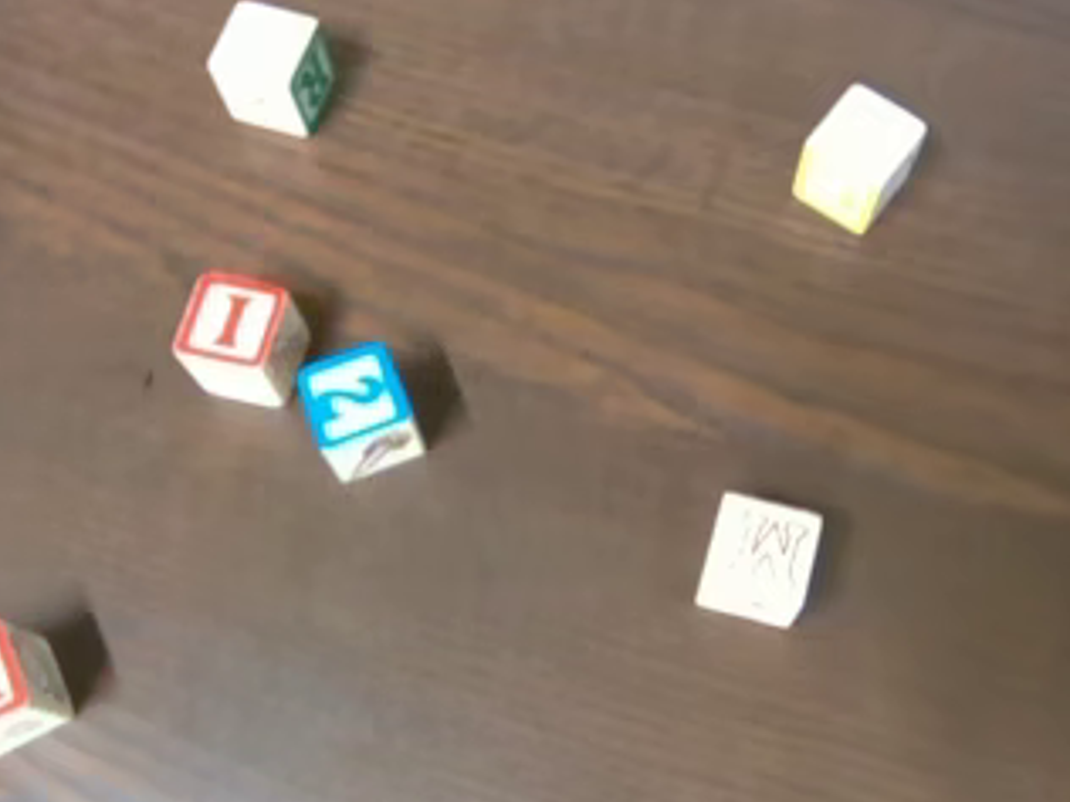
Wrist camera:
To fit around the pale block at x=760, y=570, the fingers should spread 3.0 centimetres.
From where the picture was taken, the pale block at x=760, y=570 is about 32.4 centimetres away.
